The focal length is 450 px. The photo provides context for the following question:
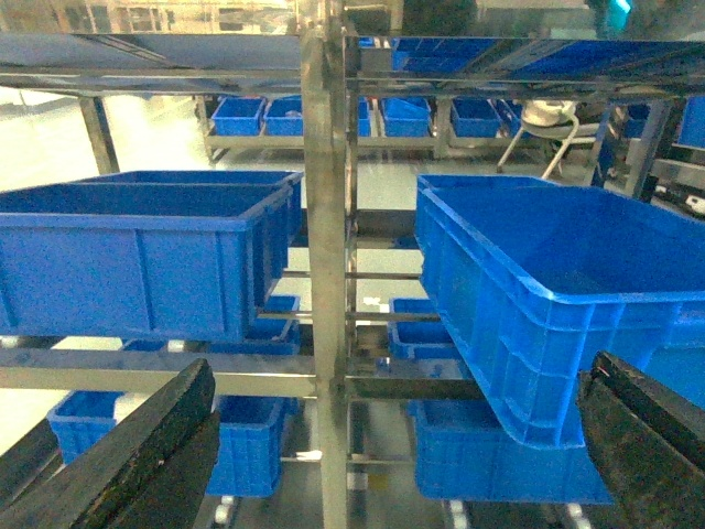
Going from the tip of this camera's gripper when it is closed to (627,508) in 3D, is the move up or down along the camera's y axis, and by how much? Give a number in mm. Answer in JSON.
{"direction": "down", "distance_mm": 23}

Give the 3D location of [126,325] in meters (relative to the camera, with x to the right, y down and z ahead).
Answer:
(-0.313, 0.067, 0.591)

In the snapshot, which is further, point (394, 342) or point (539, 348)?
point (394, 342)

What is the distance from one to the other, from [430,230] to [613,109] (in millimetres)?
664

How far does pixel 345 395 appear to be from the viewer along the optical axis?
56.4cm

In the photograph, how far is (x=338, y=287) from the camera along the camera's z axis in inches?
18.88

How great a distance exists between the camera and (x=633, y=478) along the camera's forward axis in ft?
0.271

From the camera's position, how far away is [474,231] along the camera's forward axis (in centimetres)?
51.4

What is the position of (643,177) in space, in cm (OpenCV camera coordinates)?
(68.8, -23.8, 108.5)

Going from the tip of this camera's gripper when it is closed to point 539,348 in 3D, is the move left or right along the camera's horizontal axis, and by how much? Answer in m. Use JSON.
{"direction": "right", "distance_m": 0.140}

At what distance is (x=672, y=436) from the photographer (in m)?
0.076

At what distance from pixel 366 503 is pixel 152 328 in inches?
31.03

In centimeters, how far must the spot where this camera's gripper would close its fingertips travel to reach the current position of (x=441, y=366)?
48.5

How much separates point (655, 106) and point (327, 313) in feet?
3.155

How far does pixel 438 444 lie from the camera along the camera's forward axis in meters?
0.794

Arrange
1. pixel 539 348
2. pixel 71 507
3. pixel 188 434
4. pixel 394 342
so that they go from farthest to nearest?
pixel 394 342
pixel 539 348
pixel 188 434
pixel 71 507

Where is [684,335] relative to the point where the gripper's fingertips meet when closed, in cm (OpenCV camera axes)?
(24.7, 2.6, 25.2)

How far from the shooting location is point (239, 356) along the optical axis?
0.583m

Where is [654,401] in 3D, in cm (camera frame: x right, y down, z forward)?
(5.4, 2.3, 8.1)

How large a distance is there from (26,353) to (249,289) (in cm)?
29.8

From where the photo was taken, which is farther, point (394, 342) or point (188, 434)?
point (394, 342)

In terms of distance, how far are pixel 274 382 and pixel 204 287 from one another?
0.496 feet

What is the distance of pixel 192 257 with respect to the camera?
554mm

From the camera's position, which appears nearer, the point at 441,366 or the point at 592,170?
the point at 441,366

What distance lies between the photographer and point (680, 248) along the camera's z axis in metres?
0.609

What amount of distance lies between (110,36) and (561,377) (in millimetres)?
511

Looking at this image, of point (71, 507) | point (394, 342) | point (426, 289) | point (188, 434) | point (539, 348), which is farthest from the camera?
point (394, 342)
